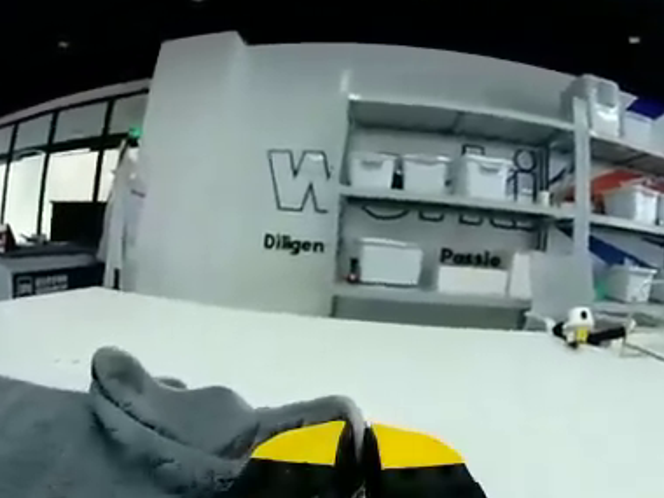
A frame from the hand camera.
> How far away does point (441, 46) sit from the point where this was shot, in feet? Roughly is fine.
8 ft
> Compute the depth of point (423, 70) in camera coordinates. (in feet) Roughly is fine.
9 ft
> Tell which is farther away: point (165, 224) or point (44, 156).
point (44, 156)
